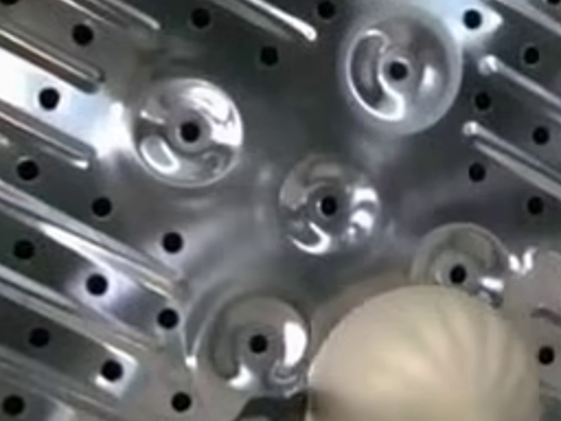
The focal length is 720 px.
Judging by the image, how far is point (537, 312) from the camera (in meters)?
0.248

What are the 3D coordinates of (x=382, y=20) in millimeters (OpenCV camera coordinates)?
(35, -64, 242)

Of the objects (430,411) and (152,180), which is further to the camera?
(152,180)

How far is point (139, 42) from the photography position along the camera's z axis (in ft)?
0.796

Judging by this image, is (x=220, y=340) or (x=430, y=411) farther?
(x=220, y=340)

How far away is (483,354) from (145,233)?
0.116 m

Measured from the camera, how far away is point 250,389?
24.7 centimetres

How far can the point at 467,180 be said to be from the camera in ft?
0.806

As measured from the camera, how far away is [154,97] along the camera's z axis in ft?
0.799

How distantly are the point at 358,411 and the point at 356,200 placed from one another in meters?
0.070

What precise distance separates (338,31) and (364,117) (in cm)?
3.0

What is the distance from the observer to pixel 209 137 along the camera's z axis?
24.4 centimetres

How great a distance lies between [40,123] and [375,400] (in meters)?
0.137

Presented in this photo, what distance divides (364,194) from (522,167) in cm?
5.7

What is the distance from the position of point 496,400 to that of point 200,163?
12.2 centimetres

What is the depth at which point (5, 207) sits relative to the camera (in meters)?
0.245

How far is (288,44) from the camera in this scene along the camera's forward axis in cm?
24.3

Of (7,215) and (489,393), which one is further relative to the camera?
(7,215)

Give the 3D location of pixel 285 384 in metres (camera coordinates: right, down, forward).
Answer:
(0.003, 0.060, 0.247)

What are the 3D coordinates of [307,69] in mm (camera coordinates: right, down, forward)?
(10, -47, 243)

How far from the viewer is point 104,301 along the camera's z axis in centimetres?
24.6
